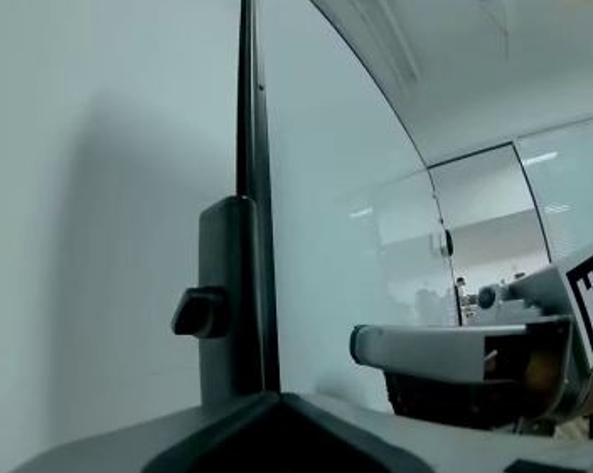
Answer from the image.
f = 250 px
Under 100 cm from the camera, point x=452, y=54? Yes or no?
no
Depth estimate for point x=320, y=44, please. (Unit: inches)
around 15.5 in
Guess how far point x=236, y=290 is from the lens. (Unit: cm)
around 10.3 cm
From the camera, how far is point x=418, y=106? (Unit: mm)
around 2328 mm
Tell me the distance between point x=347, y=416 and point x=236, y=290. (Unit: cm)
around 6.6 cm
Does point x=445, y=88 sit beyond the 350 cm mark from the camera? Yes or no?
no
